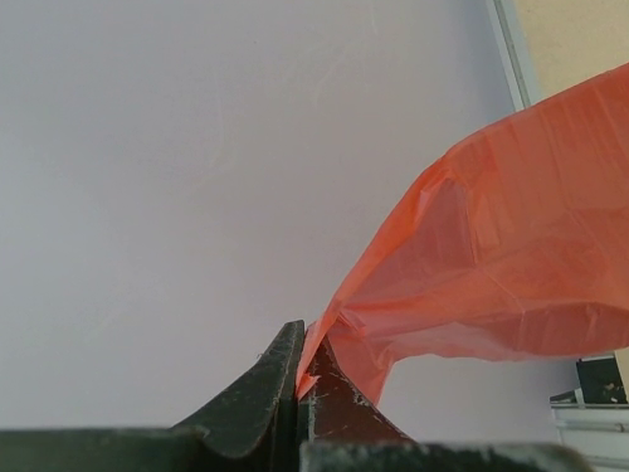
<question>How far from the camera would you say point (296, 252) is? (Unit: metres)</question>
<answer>Approximately 0.373m.</answer>
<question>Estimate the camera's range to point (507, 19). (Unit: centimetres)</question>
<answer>Approximately 49.1cm.</answer>
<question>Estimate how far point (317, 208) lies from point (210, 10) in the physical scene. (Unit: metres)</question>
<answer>Approximately 0.181m.</answer>
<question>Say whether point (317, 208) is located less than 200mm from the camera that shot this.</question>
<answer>No.</answer>
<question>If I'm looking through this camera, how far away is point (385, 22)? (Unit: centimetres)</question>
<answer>Approximately 48.2cm.</answer>
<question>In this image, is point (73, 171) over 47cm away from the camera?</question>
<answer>No.</answer>
